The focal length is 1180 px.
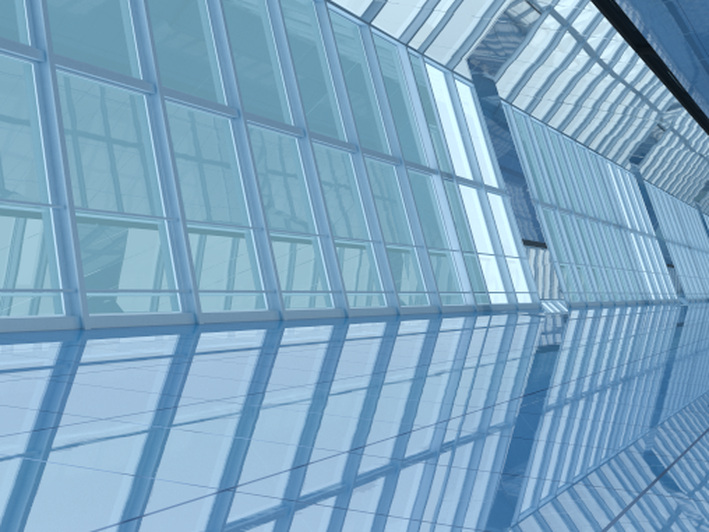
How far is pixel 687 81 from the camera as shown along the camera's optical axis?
19.0 meters

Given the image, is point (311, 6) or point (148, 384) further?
point (311, 6)

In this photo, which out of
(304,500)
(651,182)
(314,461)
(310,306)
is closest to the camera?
(304,500)

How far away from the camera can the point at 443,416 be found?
599 centimetres

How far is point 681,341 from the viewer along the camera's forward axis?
1537 centimetres

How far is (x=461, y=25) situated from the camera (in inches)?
696

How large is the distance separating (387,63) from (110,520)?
1479 inches

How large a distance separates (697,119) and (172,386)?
19267 millimetres

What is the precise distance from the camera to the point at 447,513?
3.72m

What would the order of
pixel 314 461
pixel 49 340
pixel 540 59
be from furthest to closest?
pixel 540 59, pixel 49 340, pixel 314 461

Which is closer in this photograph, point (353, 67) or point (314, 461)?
point (314, 461)

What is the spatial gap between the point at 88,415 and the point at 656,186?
5022 centimetres

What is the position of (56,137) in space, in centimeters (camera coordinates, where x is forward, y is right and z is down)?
(1033, -256, -103)

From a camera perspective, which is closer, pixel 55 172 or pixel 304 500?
pixel 304 500

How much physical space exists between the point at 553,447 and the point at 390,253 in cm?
3076

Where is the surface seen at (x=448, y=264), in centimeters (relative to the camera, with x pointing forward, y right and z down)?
(3808, 281, -15)

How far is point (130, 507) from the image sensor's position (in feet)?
11.3

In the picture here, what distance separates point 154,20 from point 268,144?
7.04 m

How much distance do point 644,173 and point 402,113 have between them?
1120cm

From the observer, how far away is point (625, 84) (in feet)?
66.6

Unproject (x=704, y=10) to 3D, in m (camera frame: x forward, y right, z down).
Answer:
(14.37, 4.19, -2.96)

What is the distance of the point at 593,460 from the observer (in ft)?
16.3

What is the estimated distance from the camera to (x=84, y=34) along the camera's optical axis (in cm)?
4090
